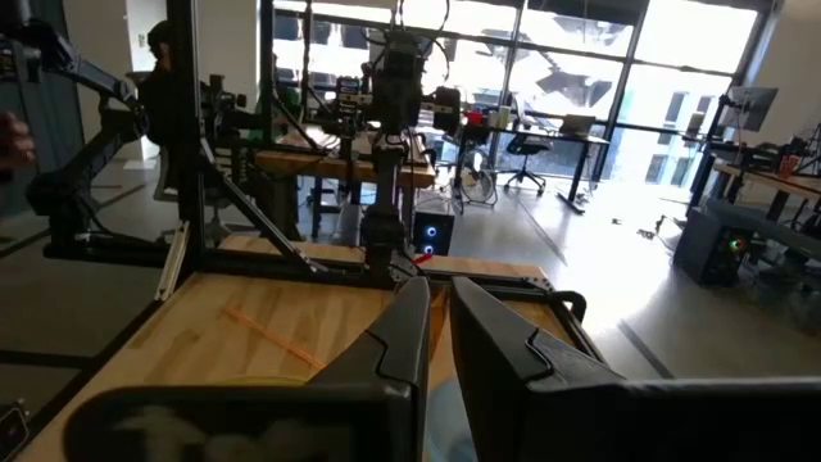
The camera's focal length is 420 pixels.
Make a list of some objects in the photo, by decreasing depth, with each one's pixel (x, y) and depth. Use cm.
black office chair: [522, 144]; 426.0 cm
computer monitor: [577, 125]; 420.1 cm
black standing desk: [585, 140]; 416.7 cm
computer monitor: [752, 104]; 333.3 cm
black computer tower: [710, 250]; 295.9 cm
black computer tower: [432, 221]; 258.0 cm
wooden desk: [785, 186]; 252.4 cm
wooden desk: [280, 164]; 168.3 cm
wooden desk: [191, 339]; 62.6 cm
clear plastic bowl: [448, 438]; 52.0 cm

